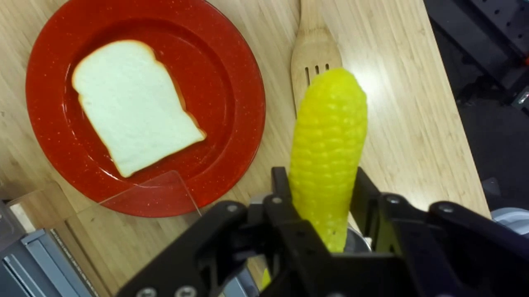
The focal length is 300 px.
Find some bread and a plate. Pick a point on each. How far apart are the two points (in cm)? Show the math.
Bread: pixel (132, 103), depth ≈ 33.0 cm
Plate: pixel (208, 82), depth ≈ 34.5 cm
Gap across the image ≈ 8.5 cm
Depth gap = 34.5 - 33.0 = 1.5 cm
Straight-line distance = sqrt(gap across the image^2 + depth gap^2) = sqrt(8.5^2 + 1.5^2) = 8.6 cm
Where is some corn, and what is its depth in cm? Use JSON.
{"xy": [328, 144], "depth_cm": 13.7}
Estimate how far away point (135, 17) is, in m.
0.315
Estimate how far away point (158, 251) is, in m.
0.400
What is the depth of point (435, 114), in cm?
36.7
